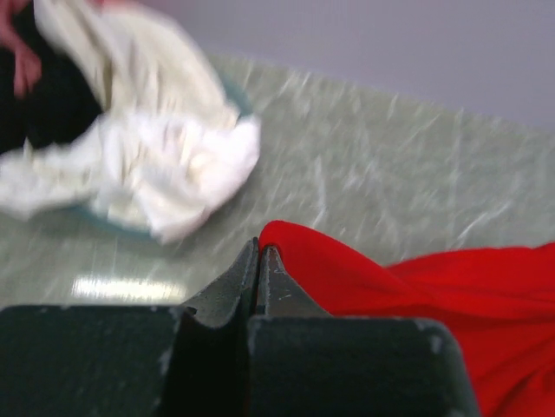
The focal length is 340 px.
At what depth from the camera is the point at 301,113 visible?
570mm

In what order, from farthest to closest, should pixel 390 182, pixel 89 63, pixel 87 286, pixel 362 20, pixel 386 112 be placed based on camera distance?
1. pixel 386 112
2. pixel 390 182
3. pixel 362 20
4. pixel 87 286
5. pixel 89 63

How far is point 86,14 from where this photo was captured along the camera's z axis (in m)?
0.334

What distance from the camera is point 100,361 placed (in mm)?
31

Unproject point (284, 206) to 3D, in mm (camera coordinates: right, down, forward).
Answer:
(12, -7, 506)

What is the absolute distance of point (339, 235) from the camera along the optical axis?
1.697 feet

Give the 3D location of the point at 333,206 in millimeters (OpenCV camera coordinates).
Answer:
(89, -7, 530)

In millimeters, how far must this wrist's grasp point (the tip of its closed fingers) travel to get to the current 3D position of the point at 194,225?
235

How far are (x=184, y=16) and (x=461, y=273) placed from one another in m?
0.541

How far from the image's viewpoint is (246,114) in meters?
0.449

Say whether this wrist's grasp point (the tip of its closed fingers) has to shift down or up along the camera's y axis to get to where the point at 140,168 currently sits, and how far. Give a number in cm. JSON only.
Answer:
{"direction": "up", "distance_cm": 6.2}

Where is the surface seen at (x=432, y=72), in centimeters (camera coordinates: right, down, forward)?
(27.8, -24.6, 60.0)

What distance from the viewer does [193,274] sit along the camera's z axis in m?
0.440

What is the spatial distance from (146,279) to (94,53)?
0.259 m

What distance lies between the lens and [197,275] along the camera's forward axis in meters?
0.440

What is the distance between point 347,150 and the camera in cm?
57.2

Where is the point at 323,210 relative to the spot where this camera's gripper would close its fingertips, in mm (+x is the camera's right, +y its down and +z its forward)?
(78, -18, 374)

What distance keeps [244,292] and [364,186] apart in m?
0.497

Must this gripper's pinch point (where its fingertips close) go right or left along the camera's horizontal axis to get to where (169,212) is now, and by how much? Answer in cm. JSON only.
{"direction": "left", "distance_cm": 10.4}

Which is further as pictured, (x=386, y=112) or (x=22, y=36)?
(x=386, y=112)

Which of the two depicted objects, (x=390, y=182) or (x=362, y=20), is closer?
(x=362, y=20)

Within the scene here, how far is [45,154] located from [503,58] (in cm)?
68.7

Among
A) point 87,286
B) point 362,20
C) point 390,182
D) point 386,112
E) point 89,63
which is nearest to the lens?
point 89,63

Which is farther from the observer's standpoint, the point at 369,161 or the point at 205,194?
the point at 369,161

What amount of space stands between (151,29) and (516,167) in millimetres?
706

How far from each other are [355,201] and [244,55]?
0.312 metres

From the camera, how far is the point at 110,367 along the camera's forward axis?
0.030m
